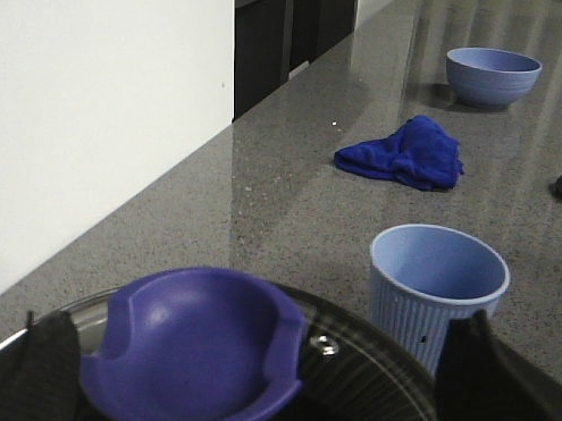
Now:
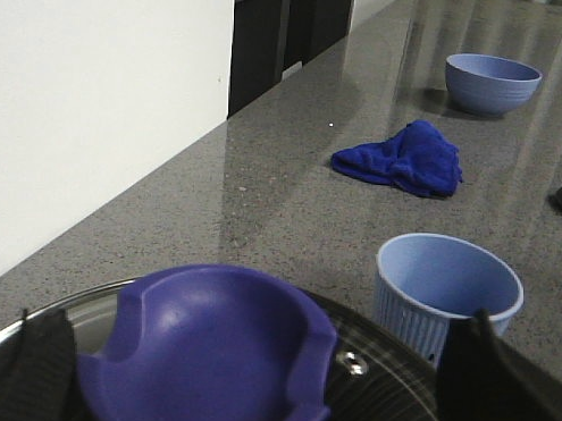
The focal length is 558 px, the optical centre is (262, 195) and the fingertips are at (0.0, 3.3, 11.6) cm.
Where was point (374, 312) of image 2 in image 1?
[369, 300]
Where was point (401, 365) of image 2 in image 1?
[370, 345]
